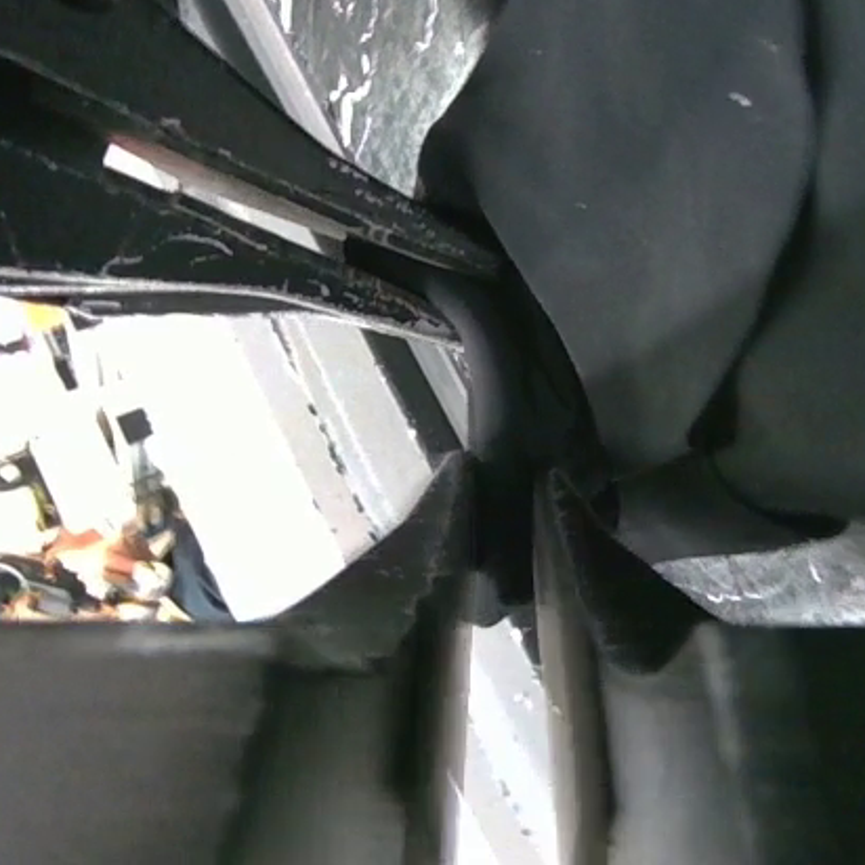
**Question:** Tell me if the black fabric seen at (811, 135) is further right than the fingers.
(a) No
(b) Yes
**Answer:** b

